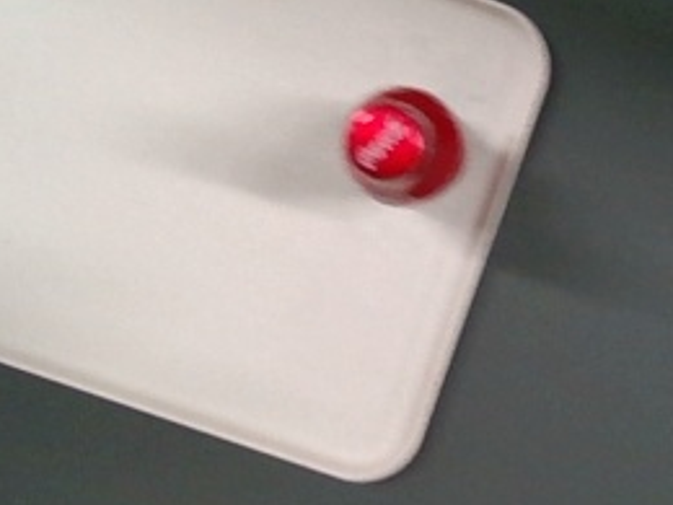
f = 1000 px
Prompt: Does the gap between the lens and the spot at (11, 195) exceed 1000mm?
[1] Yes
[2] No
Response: [2] No

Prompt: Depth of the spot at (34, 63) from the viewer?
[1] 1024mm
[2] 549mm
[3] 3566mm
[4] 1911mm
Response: [2] 549mm

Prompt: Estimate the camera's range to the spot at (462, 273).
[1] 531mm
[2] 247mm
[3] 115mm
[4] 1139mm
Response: [1] 531mm

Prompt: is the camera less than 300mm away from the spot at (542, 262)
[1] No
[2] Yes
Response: [1] No

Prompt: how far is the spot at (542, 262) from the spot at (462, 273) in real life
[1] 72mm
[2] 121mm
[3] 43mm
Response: [3] 43mm

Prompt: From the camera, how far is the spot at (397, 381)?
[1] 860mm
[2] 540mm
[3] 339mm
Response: [2] 540mm

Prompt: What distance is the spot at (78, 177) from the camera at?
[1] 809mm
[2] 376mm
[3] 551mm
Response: [3] 551mm

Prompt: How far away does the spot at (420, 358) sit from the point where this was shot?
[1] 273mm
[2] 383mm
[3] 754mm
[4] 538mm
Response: [4] 538mm

